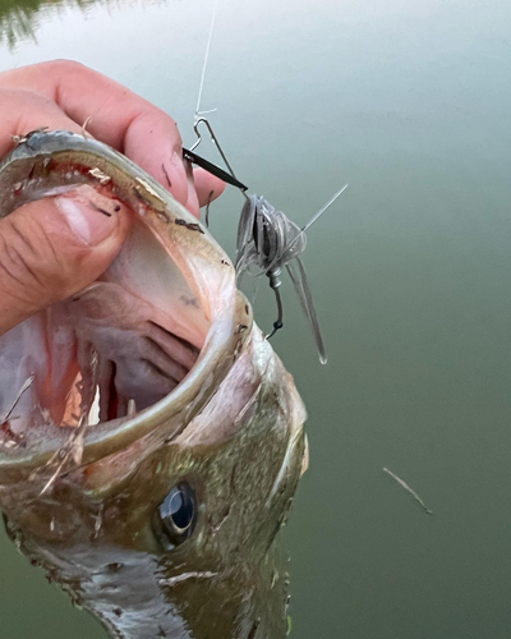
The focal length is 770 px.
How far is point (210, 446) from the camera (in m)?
0.127
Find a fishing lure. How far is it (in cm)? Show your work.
Pixel: (277, 254)
Edges: (254, 194), (322, 363)
Apparent span = sqrt((322 - 254)^2 + (363 - 194)^2) = 182 px
Physical span: about 4.3 cm
Depth = focal length * physical span / apparent span = 770 * 4.3 / 182 = 18.2 cm
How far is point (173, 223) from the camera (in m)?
0.124
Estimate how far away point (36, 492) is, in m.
0.118
